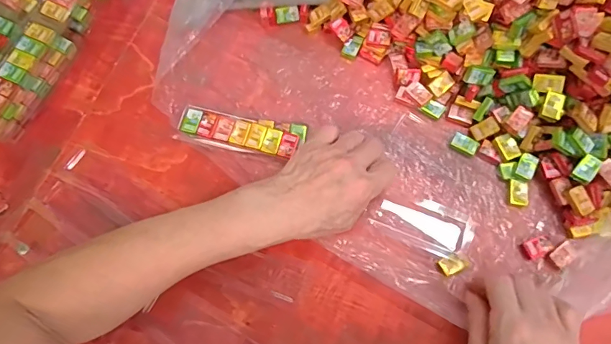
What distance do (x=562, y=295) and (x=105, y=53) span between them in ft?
1.732

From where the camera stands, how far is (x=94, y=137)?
1.491 feet

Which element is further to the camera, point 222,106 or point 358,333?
point 222,106

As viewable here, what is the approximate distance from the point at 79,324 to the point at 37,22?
12.98 inches

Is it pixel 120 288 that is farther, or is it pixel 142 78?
pixel 142 78

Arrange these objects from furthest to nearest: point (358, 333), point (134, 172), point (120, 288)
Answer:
point (134, 172)
point (358, 333)
point (120, 288)

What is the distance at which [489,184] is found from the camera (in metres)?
0.431

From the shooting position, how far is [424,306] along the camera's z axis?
1.310ft

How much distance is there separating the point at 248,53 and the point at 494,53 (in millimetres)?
259

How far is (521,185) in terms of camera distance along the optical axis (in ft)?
1.386

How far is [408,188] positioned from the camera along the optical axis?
43.4 centimetres

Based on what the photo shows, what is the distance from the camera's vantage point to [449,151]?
1.451ft

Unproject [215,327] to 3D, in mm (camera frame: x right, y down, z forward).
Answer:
(-82, 143, 397)

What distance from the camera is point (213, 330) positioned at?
0.397 m

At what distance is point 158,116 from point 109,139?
0.057m

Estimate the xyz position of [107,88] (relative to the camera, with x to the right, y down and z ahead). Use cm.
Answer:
(-21.9, -9.2, 47.8)

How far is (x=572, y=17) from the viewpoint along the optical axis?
1.243 feet

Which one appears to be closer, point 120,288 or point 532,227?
point 120,288

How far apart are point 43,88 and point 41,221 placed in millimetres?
146

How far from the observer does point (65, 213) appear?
435 millimetres

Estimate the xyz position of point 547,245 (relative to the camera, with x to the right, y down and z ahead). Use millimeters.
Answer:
(227, 69, 407)

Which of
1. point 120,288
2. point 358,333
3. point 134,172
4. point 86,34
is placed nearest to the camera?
point 120,288
